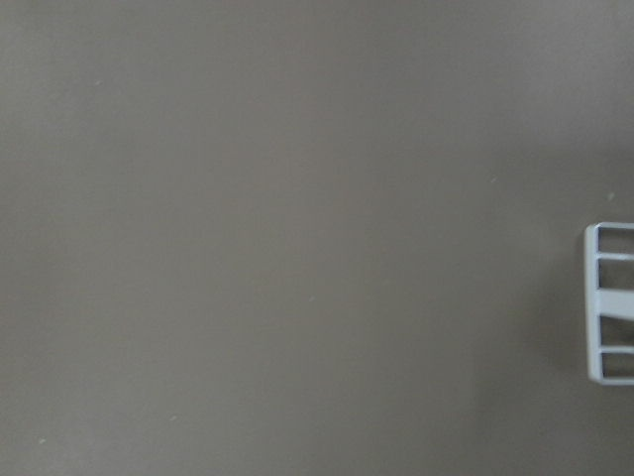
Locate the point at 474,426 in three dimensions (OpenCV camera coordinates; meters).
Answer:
(0.129, 0.153, 0.379)

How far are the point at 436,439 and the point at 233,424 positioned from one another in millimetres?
167

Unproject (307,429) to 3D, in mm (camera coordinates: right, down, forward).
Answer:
(-8, 155, 378)

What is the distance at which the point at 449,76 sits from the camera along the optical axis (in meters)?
0.398

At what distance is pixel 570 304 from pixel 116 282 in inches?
14.97

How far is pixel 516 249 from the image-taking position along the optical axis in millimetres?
389

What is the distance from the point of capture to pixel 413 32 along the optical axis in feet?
1.314

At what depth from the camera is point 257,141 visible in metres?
0.393

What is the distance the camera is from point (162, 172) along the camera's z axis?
390mm

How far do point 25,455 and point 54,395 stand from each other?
0.178 feet

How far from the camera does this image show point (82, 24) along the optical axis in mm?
398

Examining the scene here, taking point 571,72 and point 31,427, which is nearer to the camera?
point 31,427

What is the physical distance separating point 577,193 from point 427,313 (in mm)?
165

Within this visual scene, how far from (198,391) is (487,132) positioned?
0.327m

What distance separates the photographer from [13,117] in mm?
392

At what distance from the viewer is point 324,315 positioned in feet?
1.260

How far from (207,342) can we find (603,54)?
0.422m

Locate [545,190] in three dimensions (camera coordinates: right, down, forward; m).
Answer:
(0.194, -0.042, 0.393)

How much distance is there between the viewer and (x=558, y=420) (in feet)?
1.247
